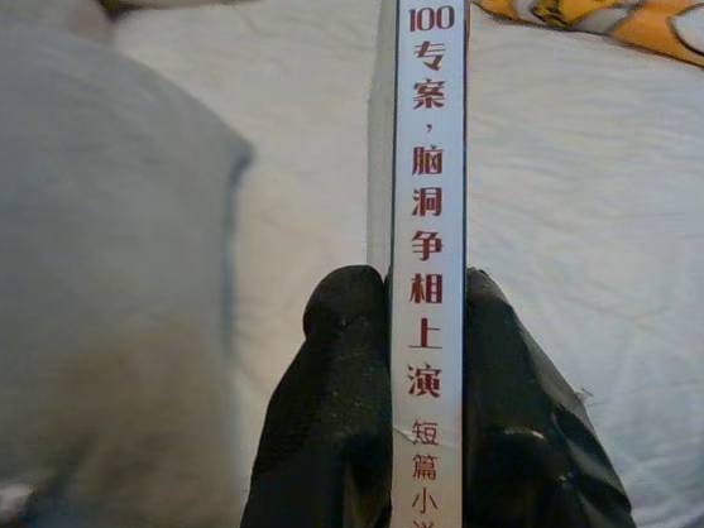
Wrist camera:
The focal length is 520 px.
> Give me the range from the camera to point [148, 363]. Tell me briefly.
About 9.3 inches.
> From the camera's point of view, is point [92, 430] more than 3.5 inches away? Yes or no?
Yes.
> How far away does point [454, 263] sit from the point where this was shot? Tell me briefly.
Depth: 2.7 inches.
> how far apart point [507, 341] and point [630, 171]
Tell me briefly.
Roughly 19.8 inches.
> Is point [630, 171] more in the foreground than point [312, 115]? Yes or no?
Yes.
> If I'm looking through this camera, how far away is point [330, 230]? Tell me briefly.
Depth: 17.4 inches.
> Tell me how far into the scene point [507, 341] sits, measured from the camera. Tell me briefly.
Approximately 2.7 inches.
